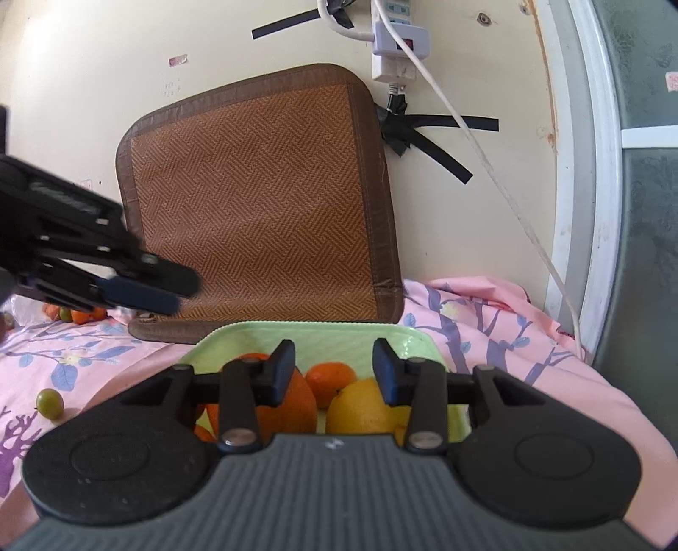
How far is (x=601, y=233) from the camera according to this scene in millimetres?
283

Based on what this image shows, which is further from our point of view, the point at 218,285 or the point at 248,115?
the point at 218,285

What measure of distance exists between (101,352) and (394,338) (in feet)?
1.082

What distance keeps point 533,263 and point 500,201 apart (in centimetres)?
10.9

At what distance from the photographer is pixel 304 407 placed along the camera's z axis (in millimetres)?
152

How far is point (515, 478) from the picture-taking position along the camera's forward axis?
0.132ft

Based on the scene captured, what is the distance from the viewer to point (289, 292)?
40.6 centimetres

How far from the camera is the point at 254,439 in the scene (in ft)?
0.186

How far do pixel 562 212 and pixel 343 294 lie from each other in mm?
340

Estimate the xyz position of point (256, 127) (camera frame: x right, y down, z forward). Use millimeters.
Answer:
(-95, -181, 361)

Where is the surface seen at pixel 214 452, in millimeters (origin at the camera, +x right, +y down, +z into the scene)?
(-23, 36, 52)

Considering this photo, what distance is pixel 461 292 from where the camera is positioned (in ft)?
1.269

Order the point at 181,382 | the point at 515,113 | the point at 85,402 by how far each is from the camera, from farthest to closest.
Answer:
the point at 515,113 → the point at 85,402 → the point at 181,382

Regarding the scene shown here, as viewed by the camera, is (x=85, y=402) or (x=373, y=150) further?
(x=373, y=150)

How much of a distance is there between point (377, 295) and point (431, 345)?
0.184 metres

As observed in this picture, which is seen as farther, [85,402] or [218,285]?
[218,285]

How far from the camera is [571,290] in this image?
361 millimetres

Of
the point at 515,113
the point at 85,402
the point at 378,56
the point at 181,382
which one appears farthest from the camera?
the point at 515,113

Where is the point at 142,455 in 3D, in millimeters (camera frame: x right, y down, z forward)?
(-36, 35, 45)

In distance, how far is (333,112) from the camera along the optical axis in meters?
0.351

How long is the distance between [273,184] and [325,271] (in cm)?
12.7

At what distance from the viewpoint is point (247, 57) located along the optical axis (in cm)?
35.3
